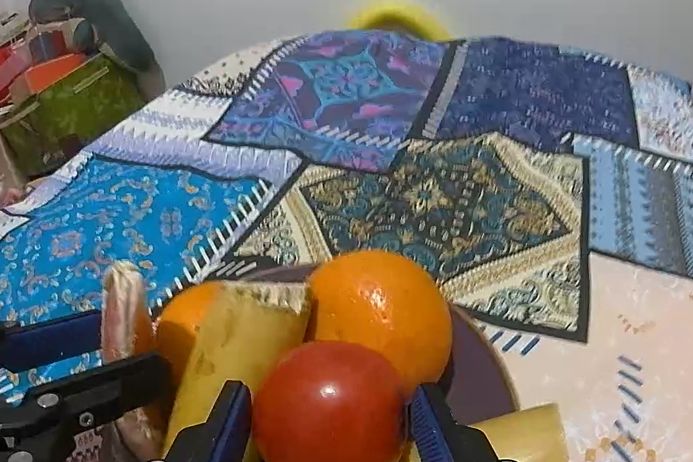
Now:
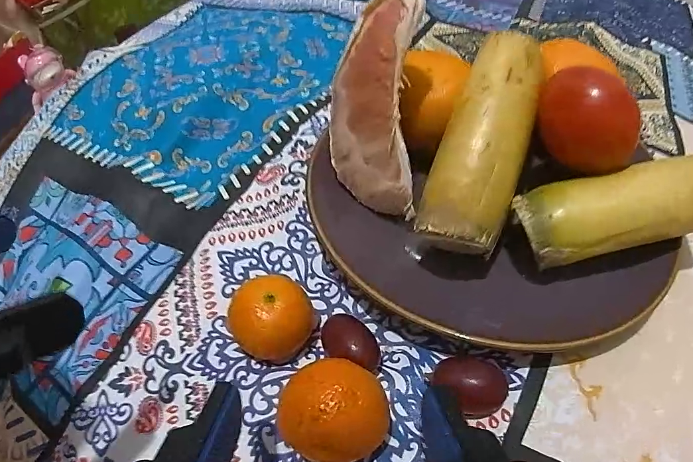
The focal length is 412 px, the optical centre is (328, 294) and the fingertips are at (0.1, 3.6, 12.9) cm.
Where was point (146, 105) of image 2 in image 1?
[14, 309]
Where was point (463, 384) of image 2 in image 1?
out of view
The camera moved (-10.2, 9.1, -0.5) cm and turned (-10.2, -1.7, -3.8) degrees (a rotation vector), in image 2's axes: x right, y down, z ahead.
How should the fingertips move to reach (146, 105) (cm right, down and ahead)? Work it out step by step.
Same point in image 1: (14, 309)
Lens distortion: too large to triangulate
Depth by eye ≈ 26.4 cm
Right of the camera ≈ -13.7 cm
Down from the camera ≈ -14.2 cm
From the fingertips = (right, down, depth) - fingertips = (-13.7, -14.2, 26.4) - (0.1, 3.6, 12.9) = (-13.8, -17.8, 13.5) cm
Is that point where the fingertips would close? no
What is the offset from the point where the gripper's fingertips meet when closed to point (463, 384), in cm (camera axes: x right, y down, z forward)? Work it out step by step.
Same point in image 1: out of view, so can't triangulate
Depth by eye ≈ 13.3 cm
Right of the camera ≈ 4.6 cm
Down from the camera ≈ 3.1 cm
From the fingertips = (right, down, depth) - fingertips = (4.6, 3.1, 13.3) - (0.1, 3.6, 12.9) = (4.5, -0.5, 0.4) cm
Is that point where the fingertips would close? maybe
